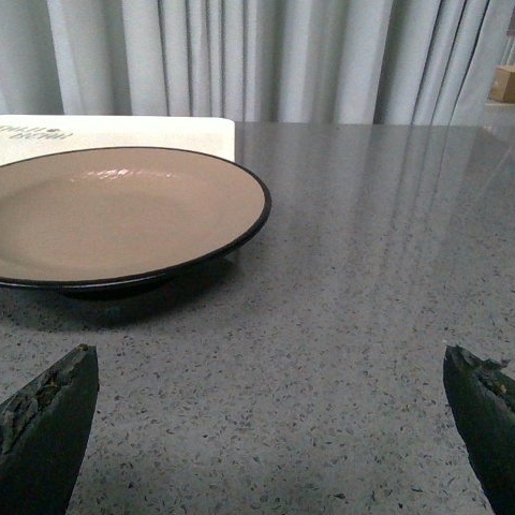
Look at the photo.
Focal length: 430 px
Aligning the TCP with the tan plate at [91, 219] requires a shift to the left.
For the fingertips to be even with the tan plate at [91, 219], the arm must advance 217 millimeters.
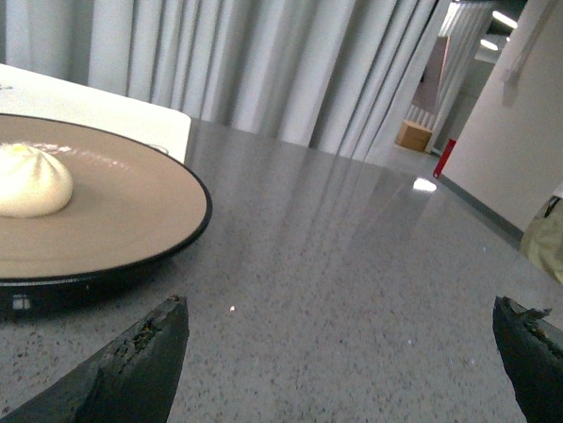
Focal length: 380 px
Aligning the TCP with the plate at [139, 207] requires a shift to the left.
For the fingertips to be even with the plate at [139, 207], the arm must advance 179 millimeters.
